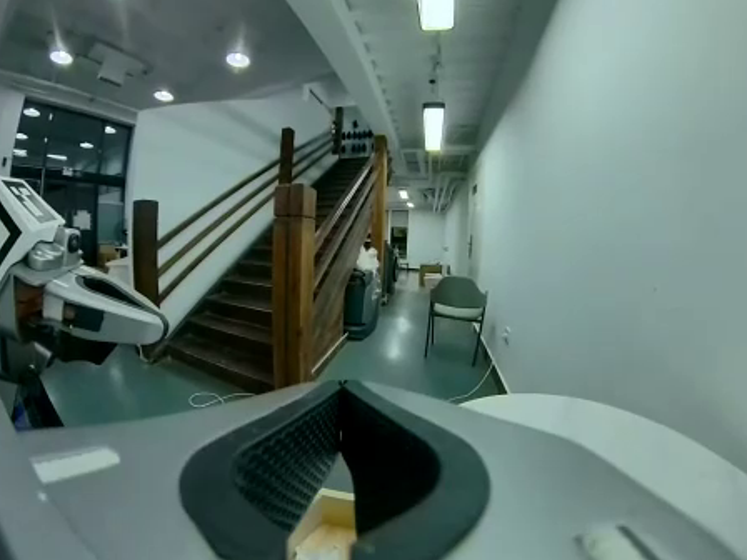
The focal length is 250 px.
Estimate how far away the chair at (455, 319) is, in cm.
210.9
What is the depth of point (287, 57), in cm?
411.0
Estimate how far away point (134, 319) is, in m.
0.17
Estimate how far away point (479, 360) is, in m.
1.91
